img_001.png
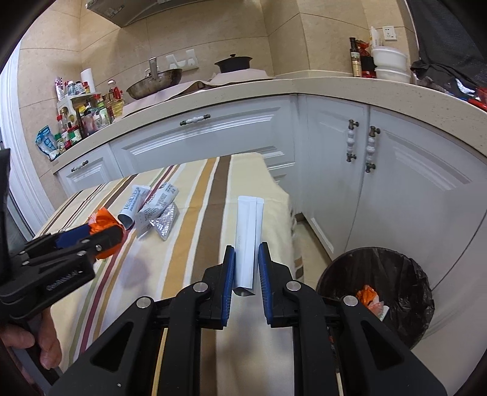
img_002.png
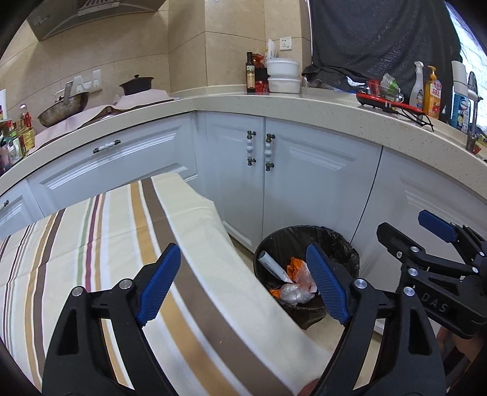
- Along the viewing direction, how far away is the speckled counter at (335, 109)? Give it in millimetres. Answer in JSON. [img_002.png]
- {"result_mm": 330}
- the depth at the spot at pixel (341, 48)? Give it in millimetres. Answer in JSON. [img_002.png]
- {"result_mm": 667}
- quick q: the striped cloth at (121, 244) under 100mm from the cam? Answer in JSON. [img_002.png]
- {"result": false}
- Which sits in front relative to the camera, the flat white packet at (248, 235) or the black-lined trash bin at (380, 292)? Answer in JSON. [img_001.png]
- {"result": "flat white packet"}
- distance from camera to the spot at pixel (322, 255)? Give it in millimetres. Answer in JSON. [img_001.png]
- {"result_mm": 828}
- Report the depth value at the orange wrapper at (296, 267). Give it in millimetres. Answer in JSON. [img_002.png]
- {"result_mm": 468}
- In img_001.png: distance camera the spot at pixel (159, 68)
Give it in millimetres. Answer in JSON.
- {"result_mm": 816}
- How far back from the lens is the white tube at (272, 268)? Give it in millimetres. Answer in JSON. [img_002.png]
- {"result_mm": 451}
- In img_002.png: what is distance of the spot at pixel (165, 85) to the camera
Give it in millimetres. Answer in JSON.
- {"result_mm": 1062}
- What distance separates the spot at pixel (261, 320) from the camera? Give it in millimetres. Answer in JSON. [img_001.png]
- {"result_mm": 133}
